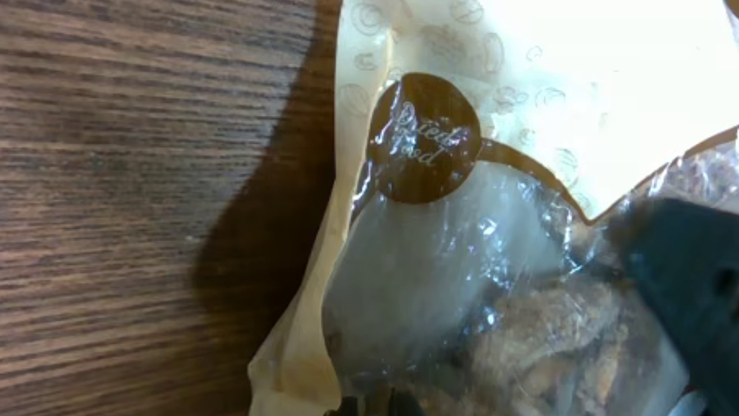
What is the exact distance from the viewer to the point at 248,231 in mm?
93

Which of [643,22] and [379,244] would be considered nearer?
[379,244]

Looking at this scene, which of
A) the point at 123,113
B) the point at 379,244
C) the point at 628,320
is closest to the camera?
the point at 123,113

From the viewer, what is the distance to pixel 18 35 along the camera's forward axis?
6.8 cm

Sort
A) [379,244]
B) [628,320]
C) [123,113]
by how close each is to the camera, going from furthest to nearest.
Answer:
[628,320] > [379,244] > [123,113]

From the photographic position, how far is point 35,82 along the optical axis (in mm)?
70

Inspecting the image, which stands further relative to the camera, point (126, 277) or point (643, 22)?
point (643, 22)

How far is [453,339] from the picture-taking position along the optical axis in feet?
0.39

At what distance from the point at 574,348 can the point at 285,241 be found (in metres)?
0.08

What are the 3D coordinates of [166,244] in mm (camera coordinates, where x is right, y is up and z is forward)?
(-32, -6, 85)

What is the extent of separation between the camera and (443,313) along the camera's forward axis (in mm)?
117

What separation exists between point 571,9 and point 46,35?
11.0 cm

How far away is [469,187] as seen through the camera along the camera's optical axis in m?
0.12

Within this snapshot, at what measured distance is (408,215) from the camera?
11.0 cm

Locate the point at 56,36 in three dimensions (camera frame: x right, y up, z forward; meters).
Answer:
(-0.041, 0.022, 0.071)

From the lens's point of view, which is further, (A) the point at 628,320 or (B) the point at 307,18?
(A) the point at 628,320

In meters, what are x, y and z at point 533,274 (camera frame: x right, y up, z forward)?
(0.041, -0.016, 0.130)

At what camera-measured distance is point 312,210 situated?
0.10 metres

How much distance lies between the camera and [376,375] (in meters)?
0.11

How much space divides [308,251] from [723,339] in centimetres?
7.8

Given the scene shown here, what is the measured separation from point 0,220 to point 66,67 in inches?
0.87

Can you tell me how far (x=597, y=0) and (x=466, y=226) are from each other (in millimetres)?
69

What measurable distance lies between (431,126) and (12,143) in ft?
0.23
